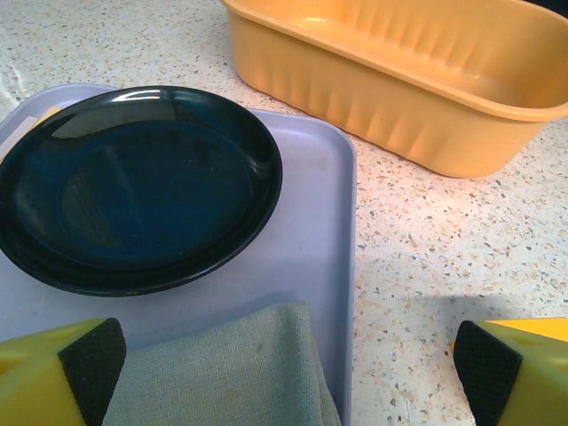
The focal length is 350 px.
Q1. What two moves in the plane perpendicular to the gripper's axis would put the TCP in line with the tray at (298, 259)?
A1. 0.5 cm right and 3.3 cm down

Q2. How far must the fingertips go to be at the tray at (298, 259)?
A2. 9.1 cm

